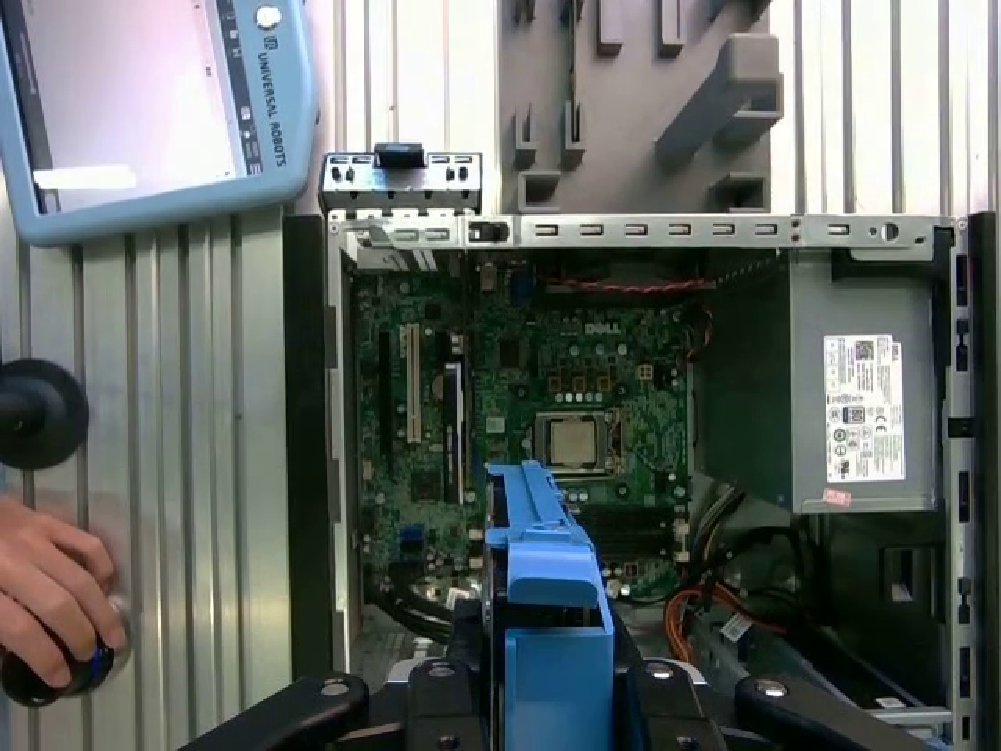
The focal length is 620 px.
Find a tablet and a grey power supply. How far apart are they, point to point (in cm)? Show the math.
Tablet: at (143, 110), depth ≈ 43.5 cm
Grey power supply: at (854, 391), depth ≈ 32.4 cm
Difference in the image plane ≈ 48.4 cm
Depth difference = 43.5 − 32.4 = 11.1 cm
Total distance = √(difference in the image plane² + depth difference²) = √(48.4² + 11.1²) = 49.7 cm
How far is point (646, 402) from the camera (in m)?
0.46
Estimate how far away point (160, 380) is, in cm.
46.4
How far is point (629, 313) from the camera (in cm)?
46.0
